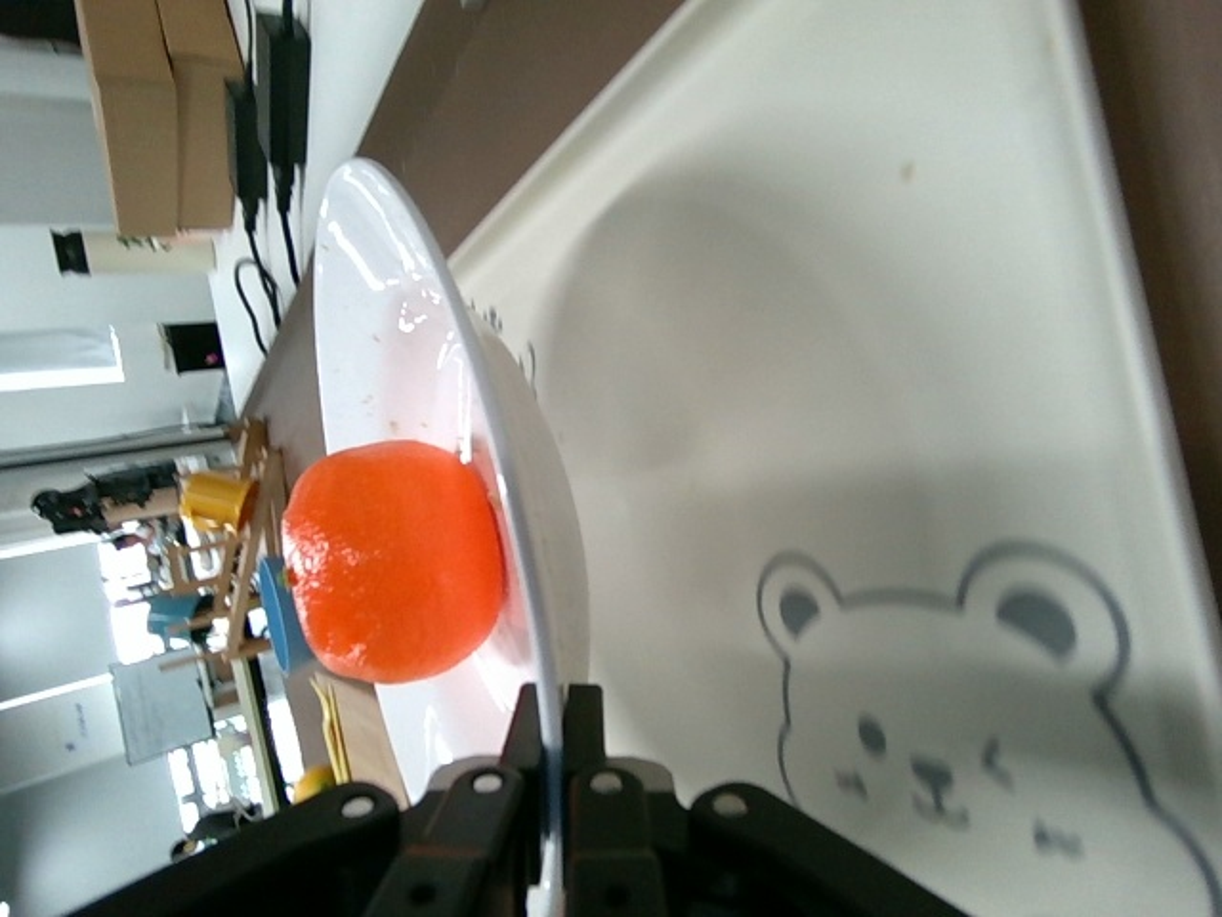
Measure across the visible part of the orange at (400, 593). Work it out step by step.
Real span ~ 6.5 cm
Opposite edges: (371, 446), (417, 679)
Span in pixels = sqrt((417 - 371)**2 + (679 - 446)**2) = 237 px
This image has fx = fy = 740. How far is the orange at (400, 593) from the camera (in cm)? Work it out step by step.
Depth = focal length * real span / span in pixels = 740 * 6.5 / 237 = 20.3 cm
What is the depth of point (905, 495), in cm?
17.0
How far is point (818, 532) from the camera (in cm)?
19.3
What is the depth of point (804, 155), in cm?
18.0
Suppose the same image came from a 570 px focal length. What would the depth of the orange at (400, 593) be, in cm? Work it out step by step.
Depth = focal length * real span / span in pixels = 570 * 6.5 / 237 = 15.6 cm
